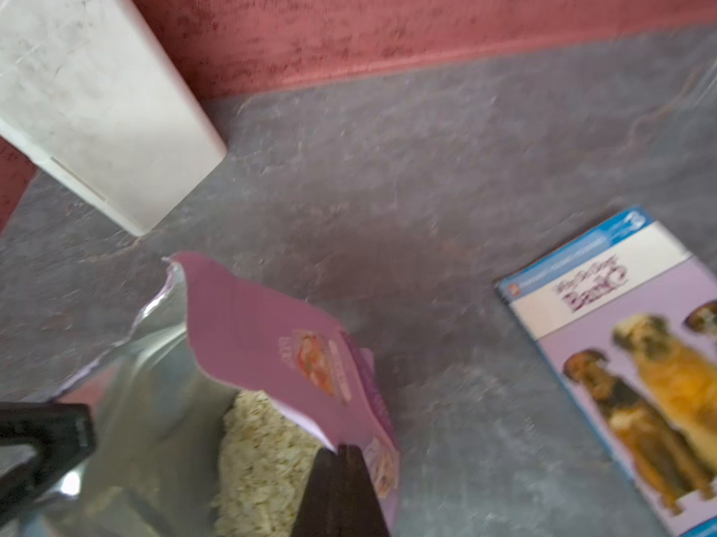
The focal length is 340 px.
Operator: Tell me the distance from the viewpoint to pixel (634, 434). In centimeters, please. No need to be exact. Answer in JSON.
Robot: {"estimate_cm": 30}
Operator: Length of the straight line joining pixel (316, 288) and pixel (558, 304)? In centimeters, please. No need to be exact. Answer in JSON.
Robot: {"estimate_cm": 25}
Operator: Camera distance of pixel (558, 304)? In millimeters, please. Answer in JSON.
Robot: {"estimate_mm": 347}
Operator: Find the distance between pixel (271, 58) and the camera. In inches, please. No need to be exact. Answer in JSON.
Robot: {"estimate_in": 22}
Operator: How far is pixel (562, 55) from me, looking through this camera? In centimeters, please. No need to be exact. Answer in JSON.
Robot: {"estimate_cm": 50}
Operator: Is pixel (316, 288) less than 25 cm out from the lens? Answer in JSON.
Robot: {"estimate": false}
